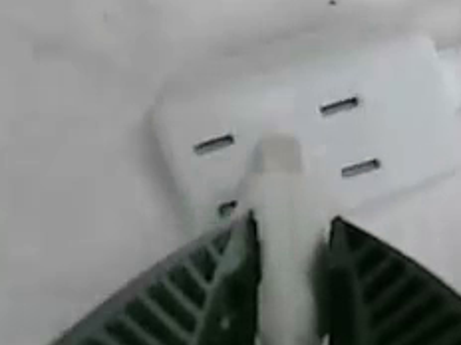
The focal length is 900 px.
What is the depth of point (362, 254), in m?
0.122
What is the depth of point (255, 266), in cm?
12.4
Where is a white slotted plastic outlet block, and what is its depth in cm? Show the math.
Pixel: (368, 106)
Edges: (301, 39), (351, 206)
Span in the image = sqrt((351 - 301)**2 + (206 - 39)**2) = 174 px
True span ~ 3.1 cm
Depth = focal length * true span / span in the image = 900 * 3.1 / 174 = 16.0 cm
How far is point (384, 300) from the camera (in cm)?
11.2
